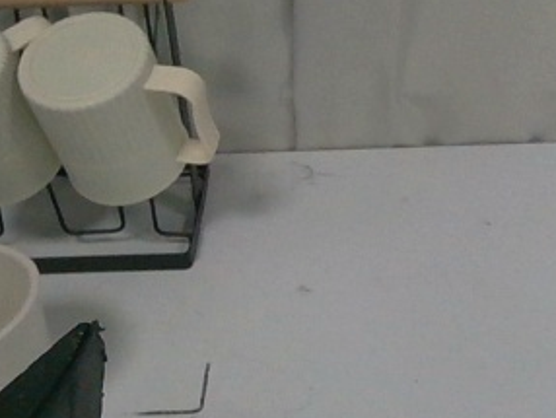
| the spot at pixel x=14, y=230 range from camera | 58 cm |
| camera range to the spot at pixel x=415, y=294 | 50 cm |
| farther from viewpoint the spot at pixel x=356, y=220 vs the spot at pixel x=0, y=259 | the spot at pixel x=356, y=220 |
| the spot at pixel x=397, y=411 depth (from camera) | 43 cm |
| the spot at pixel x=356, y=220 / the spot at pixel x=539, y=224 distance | 13 cm |
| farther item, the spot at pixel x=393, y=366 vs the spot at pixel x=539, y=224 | the spot at pixel x=539, y=224 |
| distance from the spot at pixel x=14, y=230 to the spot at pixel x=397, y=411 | 31 cm |
